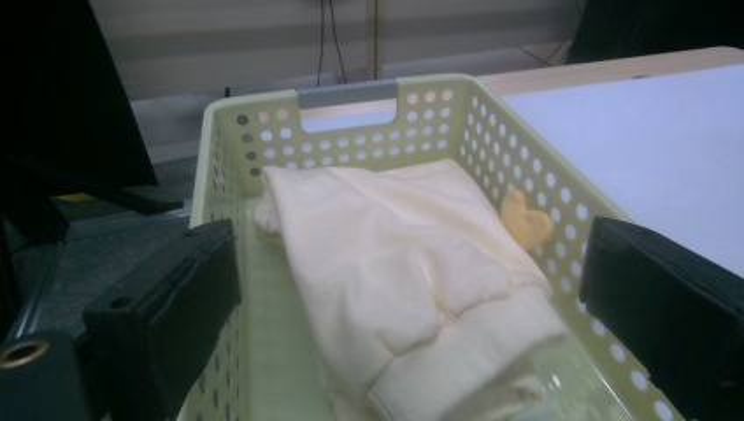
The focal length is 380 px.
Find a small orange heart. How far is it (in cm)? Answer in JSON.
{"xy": [525, 220], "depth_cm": 23.8}
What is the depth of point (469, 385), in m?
0.153
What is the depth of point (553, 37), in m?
1.726
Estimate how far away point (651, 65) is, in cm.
58.2
